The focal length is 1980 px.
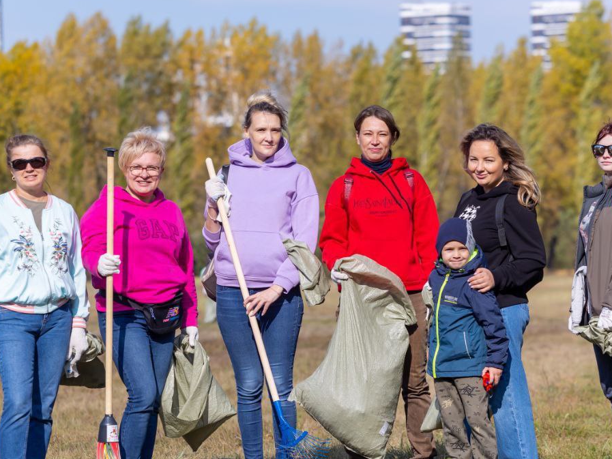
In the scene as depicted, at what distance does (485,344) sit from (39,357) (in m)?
2.53

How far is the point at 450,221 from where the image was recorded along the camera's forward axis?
445 inches

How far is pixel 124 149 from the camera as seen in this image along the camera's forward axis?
38.5ft

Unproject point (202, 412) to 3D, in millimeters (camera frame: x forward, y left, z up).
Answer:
(11952, 622, -1103)

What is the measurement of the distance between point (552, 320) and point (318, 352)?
19195 mm

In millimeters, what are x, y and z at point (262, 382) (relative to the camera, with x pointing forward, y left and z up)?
(12032, 265, -932)

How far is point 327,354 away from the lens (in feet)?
38.9

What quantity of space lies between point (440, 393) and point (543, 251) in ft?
3.36

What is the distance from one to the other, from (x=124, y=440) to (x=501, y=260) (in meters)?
2.46

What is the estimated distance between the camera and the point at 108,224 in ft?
36.6

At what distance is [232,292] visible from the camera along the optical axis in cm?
1163

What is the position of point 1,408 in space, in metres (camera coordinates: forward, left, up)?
(20.12, 3.09, -1.82)

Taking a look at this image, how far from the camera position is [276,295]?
37.2 feet

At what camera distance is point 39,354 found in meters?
11.2

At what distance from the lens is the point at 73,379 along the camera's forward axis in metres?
12.0

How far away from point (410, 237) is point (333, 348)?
0.89m

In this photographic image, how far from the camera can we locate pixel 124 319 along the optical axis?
11505 millimetres

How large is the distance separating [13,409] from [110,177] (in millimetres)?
1444
